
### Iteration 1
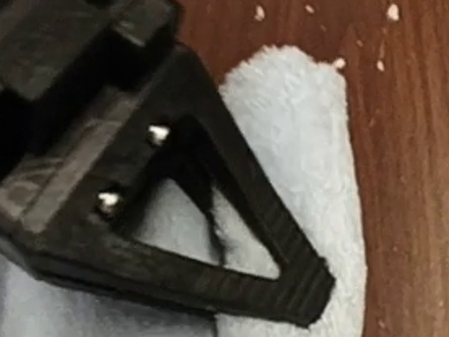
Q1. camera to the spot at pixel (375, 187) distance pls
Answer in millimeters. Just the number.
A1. 175


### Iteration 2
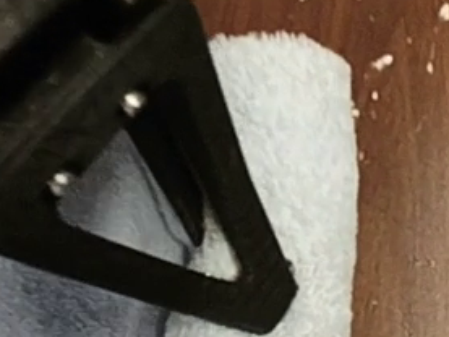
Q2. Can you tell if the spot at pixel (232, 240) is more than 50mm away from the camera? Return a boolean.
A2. true


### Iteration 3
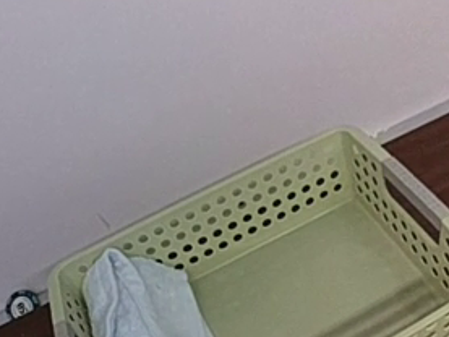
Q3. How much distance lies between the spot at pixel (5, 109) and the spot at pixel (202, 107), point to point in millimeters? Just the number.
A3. 182

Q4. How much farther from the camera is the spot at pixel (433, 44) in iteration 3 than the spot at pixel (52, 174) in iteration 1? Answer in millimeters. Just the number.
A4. 441


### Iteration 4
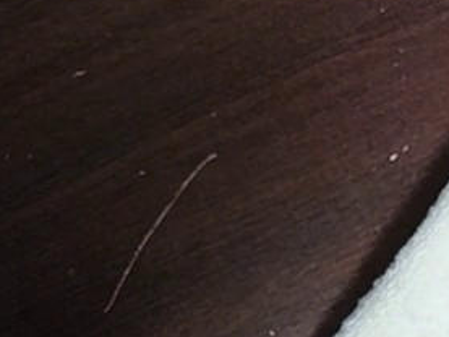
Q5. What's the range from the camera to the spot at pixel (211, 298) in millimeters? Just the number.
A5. 152

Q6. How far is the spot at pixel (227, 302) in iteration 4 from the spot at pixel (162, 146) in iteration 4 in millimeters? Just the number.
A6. 48

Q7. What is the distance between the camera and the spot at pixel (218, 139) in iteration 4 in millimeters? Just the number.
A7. 159

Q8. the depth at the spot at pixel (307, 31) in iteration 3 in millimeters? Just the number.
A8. 506

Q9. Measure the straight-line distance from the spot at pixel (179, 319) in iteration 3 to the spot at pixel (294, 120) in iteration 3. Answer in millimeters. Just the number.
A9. 240

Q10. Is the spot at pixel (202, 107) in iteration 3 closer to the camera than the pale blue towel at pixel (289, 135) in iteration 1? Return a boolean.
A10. false

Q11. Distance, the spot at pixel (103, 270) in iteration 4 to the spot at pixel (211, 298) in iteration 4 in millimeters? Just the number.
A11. 32

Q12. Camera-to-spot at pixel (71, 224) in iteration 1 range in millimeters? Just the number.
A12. 117

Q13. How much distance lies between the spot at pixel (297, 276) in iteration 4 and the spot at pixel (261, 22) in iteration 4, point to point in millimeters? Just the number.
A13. 79

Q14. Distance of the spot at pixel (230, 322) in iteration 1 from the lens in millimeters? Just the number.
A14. 152

